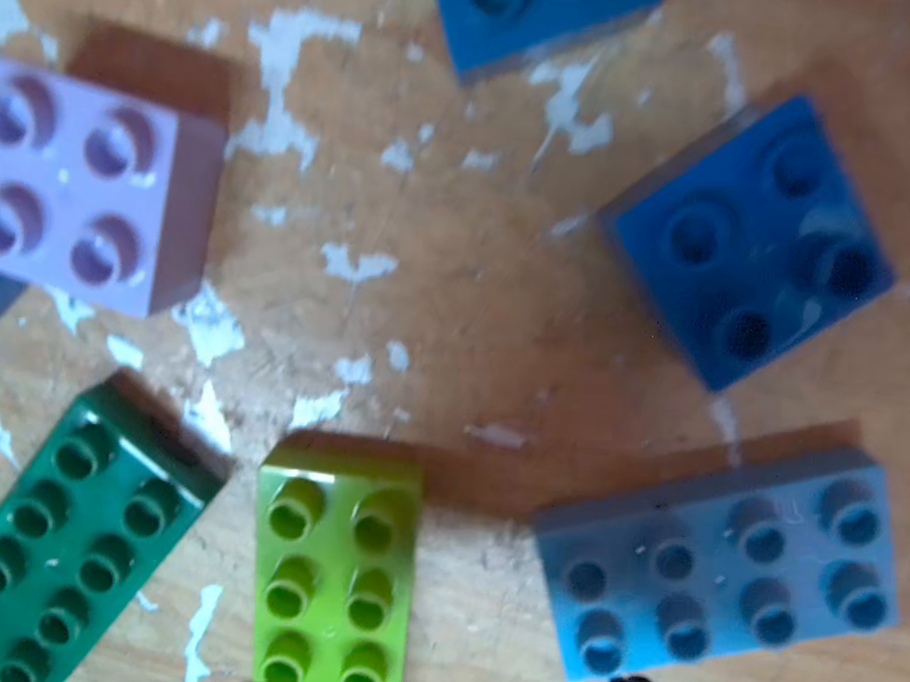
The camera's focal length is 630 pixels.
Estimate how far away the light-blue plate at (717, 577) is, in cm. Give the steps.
Real size: about 3.3 cm
Edge pixels: (704, 476), (735, 654)
Size in pixels = sqrt((735 - 704)^2 + (654 - 476)^2) = 181 px
Distance = focal length * real size / size in pixels = 630 * 3.3 / 181 = 11.5 cm
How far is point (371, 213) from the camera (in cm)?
11.8
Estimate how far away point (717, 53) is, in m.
0.11
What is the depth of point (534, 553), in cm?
13.2
